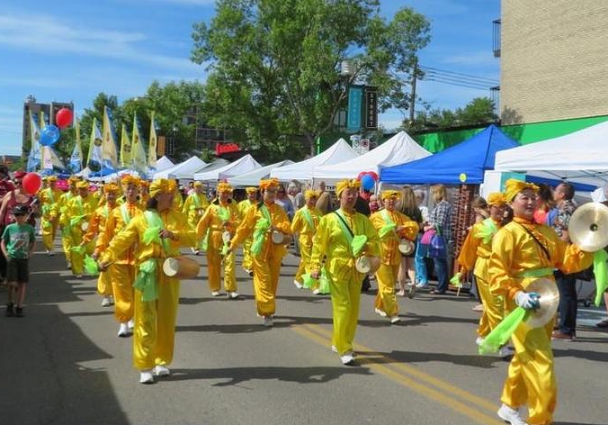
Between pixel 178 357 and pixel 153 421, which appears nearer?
pixel 153 421

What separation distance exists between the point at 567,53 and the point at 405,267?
13782 millimetres

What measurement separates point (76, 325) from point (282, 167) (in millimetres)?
14704

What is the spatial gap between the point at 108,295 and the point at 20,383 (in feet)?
15.1

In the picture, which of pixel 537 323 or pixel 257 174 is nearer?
pixel 537 323

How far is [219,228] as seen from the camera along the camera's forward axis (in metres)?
11.8

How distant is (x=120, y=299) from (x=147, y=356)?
2034mm

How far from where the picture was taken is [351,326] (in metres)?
7.17

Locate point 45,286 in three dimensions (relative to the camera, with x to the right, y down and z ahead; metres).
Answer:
(-4.92, 1.41, 12.80)

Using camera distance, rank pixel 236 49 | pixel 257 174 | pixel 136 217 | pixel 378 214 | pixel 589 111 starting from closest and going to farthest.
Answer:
pixel 136 217 < pixel 378 214 < pixel 589 111 < pixel 257 174 < pixel 236 49

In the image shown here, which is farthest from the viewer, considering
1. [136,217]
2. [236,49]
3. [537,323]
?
[236,49]

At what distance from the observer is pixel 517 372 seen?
508 cm

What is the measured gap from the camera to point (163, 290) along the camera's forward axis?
644cm

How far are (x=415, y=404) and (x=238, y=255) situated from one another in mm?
14172

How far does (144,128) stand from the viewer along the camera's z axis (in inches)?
2869

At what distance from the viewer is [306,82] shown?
32032mm

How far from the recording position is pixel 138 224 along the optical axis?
675 cm

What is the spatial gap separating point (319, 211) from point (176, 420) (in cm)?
658

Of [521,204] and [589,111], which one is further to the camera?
[589,111]

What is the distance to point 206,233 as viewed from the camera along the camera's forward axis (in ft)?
44.1

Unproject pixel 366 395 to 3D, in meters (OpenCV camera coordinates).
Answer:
(0.56, 1.64, 6.04)

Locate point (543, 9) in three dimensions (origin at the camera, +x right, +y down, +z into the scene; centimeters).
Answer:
(864, -731, 2434)

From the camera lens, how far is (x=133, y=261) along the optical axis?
7355mm
